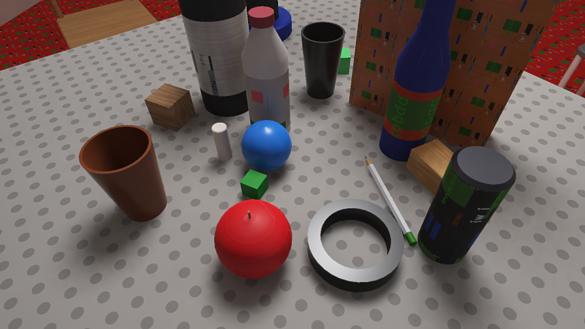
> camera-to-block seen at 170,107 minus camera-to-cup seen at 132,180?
14.1 centimeters
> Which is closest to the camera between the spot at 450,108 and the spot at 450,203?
The spot at 450,203
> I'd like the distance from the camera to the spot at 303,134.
53.6 centimeters
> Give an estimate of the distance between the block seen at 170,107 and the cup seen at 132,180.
17.2 centimeters
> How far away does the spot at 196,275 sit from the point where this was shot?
38.7 centimeters
